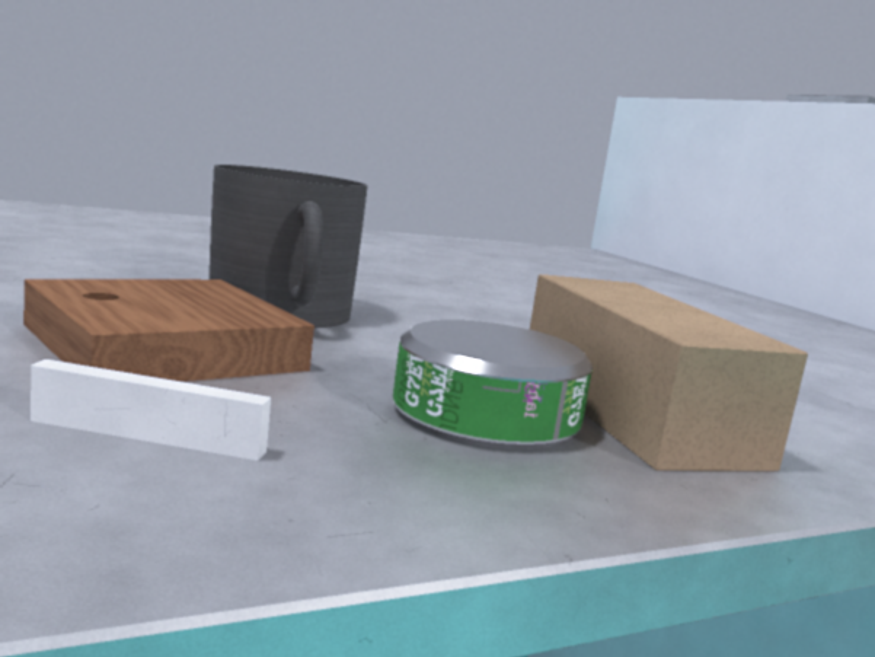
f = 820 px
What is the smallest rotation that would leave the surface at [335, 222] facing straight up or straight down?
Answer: 89 deg
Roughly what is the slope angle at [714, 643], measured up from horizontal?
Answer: 90 deg
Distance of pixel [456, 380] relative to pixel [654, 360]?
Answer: 8.2 centimetres
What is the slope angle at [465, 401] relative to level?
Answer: 90 deg
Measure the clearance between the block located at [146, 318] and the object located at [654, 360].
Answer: 12.3 centimetres
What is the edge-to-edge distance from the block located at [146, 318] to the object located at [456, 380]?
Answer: 4.9 centimetres
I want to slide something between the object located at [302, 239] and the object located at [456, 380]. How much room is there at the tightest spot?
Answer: 8.9 centimetres
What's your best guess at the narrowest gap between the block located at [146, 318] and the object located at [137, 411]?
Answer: 3.2 centimetres
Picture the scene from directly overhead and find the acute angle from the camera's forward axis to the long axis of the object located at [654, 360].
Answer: 17 deg
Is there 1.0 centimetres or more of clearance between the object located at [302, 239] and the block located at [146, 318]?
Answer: no
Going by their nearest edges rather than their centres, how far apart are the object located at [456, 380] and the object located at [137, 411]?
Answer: 6.7 centimetres
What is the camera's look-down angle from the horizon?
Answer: 13 deg
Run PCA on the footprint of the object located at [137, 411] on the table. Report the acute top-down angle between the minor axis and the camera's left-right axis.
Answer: 84 deg
